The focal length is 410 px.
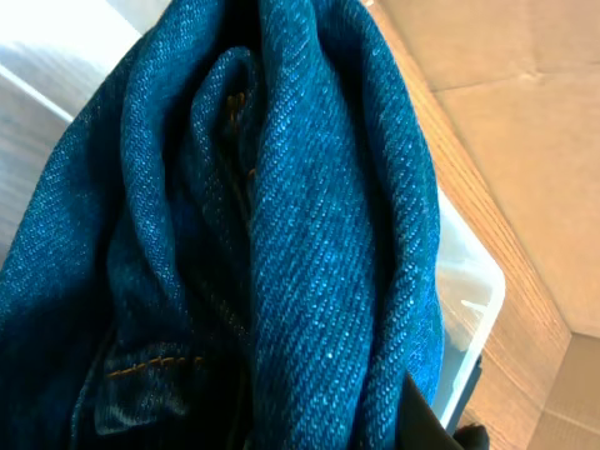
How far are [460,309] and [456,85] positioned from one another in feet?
0.789

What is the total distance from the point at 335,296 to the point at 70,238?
0.065m

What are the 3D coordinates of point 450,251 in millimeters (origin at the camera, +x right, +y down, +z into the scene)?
(120, 21, 319)

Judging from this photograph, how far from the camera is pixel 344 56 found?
0.286ft

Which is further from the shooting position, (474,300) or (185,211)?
(474,300)

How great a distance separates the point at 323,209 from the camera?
2.87 inches

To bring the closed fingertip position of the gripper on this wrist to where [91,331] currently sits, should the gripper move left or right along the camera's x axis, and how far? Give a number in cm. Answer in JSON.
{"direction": "left", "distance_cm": 5.1}

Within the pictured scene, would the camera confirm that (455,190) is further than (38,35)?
Yes

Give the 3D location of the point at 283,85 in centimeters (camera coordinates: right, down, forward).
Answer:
(-0.3, -2.7, 7.8)

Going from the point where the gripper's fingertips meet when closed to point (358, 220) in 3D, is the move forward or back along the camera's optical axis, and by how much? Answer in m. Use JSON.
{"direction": "back", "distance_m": 0.020}

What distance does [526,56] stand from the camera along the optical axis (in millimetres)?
357

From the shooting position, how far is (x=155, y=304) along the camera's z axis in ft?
0.293

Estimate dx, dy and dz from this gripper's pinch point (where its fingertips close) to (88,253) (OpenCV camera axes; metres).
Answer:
(-0.051, -0.027, 0.001)

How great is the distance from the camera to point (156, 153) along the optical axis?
91 mm

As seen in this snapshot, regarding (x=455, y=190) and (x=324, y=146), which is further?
(x=455, y=190)

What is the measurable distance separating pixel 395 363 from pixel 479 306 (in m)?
0.301

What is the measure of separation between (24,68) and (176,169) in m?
0.202

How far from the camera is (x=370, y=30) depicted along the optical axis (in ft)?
0.273

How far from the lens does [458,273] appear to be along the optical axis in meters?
0.338

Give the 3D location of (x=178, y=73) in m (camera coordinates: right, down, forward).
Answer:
(-0.028, -0.035, 0.093)

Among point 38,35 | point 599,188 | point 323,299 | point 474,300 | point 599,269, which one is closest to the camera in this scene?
point 323,299

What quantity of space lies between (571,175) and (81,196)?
0.509m

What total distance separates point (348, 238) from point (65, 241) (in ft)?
0.214

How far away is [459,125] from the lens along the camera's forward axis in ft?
1.570

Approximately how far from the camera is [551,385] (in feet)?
2.573

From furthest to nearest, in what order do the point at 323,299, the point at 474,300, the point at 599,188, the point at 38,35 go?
the point at 599,188
the point at 474,300
the point at 38,35
the point at 323,299

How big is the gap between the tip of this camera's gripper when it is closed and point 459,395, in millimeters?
277
